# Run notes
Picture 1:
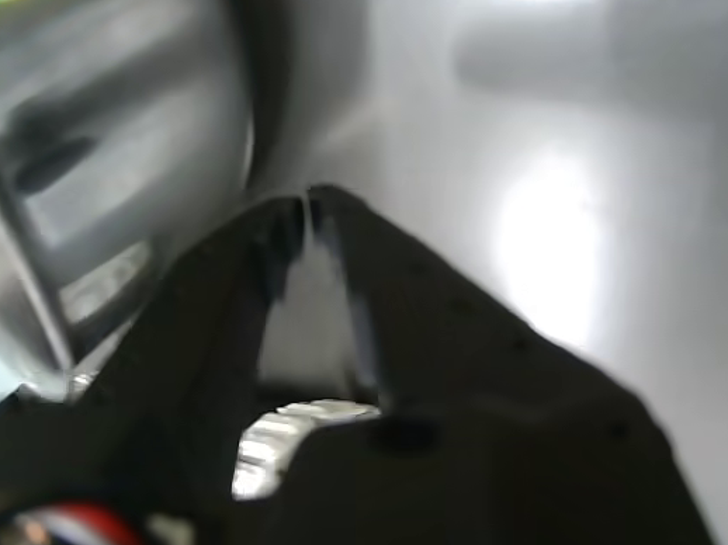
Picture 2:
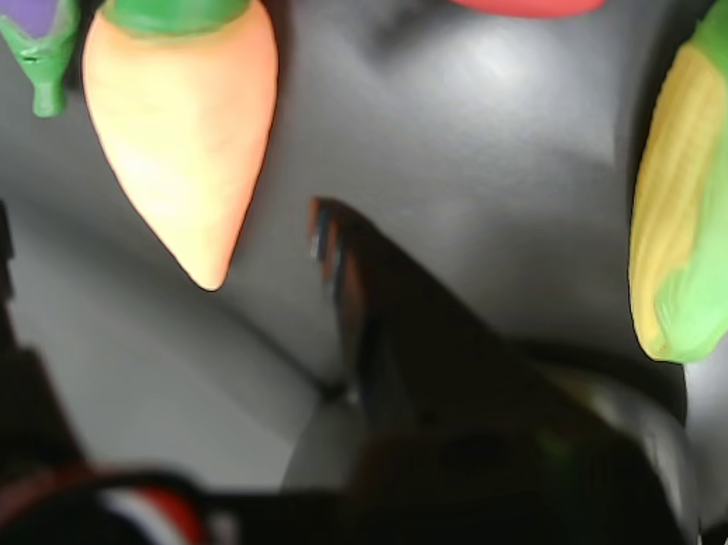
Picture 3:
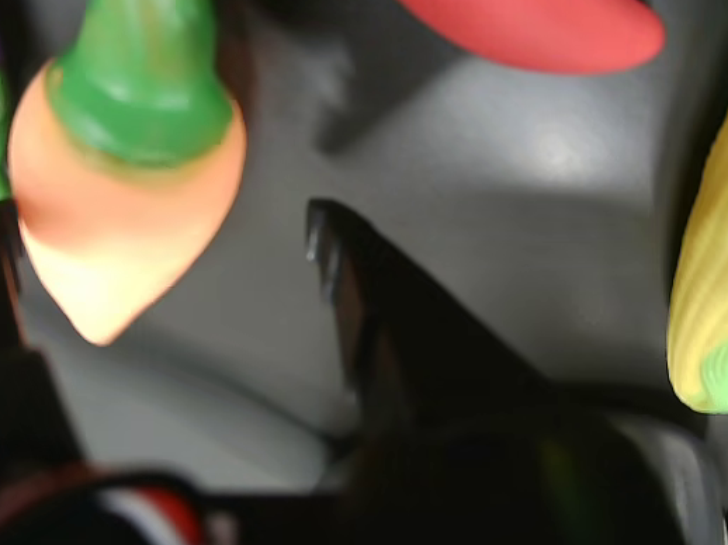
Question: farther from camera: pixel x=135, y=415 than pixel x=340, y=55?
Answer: Yes.

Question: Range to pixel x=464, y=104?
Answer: 0.13 m.

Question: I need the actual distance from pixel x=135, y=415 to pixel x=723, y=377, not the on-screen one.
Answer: 0.24 m.

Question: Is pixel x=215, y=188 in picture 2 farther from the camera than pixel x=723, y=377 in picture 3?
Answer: Yes.

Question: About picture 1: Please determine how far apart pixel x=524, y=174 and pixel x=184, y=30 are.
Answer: 0.10 m.

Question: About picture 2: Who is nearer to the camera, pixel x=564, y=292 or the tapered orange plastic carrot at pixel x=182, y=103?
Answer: The tapered orange plastic carrot at pixel x=182, y=103.

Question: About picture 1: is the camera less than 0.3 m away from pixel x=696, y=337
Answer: Yes.

